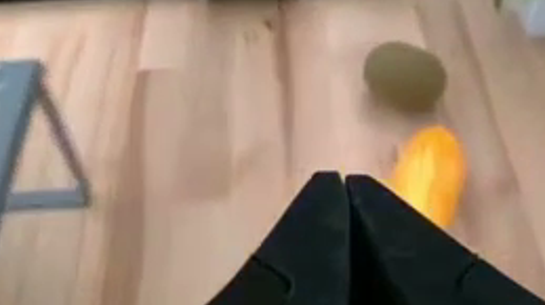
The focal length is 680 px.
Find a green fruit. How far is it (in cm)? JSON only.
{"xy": [400, 72], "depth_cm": 58.0}
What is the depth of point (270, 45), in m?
0.665
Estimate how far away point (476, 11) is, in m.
0.688
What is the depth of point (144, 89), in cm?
63.0
